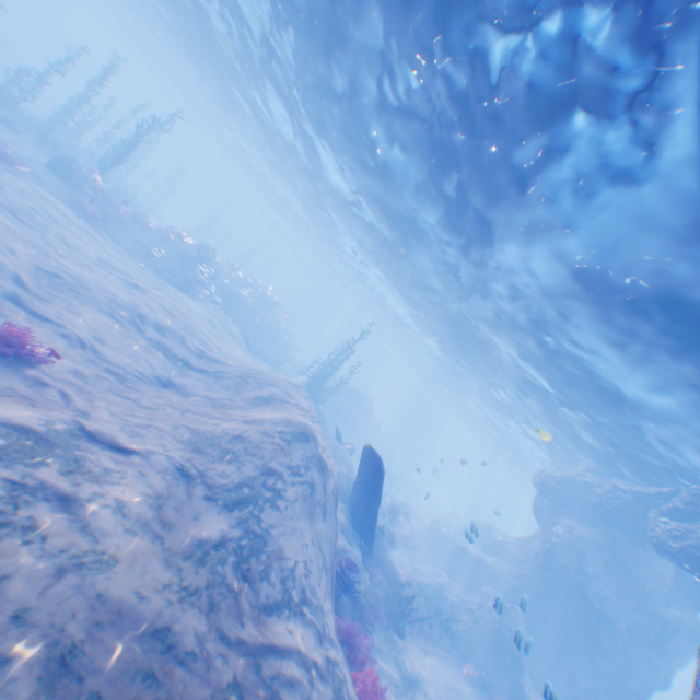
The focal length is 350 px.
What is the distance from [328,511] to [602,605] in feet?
57.1

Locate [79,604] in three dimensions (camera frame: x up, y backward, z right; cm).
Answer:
(-258, -356, -275)

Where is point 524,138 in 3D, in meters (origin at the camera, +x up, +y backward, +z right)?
(5.51, -9.11, 4.54)

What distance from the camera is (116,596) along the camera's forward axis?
12.8 ft

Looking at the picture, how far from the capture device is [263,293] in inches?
1385

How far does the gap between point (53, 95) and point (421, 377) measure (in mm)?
67507

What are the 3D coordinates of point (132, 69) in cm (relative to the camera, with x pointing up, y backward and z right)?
(5340, -6662, -4133)

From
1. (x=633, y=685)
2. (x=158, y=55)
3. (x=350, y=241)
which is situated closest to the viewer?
(x=633, y=685)

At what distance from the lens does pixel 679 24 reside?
5.43 meters

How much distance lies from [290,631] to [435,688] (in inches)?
505

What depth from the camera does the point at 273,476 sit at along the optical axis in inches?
307

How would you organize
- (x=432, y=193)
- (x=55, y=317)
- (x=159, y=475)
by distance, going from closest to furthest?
(x=159, y=475) → (x=55, y=317) → (x=432, y=193)

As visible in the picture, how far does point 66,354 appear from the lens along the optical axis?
853 centimetres

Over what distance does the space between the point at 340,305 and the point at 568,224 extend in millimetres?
67392

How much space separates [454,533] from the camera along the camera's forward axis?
85.3 ft

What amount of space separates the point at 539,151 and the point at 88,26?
364 feet

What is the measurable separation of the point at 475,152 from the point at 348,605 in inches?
579

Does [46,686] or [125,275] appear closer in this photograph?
[46,686]

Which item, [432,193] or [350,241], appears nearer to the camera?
[432,193]

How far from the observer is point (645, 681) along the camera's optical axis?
16.5 m

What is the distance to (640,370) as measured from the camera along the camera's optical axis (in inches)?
477

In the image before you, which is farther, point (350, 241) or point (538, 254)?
point (350, 241)

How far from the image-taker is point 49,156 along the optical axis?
22.0 m
